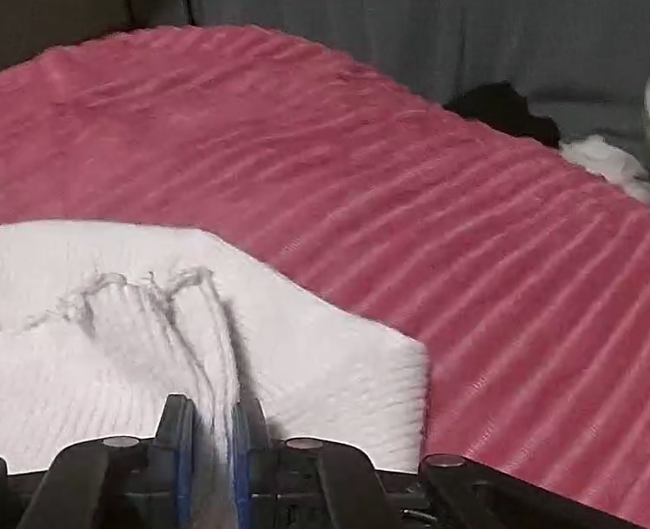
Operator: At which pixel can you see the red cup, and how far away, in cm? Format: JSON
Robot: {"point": null, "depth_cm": null}
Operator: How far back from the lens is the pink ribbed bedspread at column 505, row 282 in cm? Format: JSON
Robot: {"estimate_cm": 23.0}
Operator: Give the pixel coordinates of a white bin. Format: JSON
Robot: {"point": null}
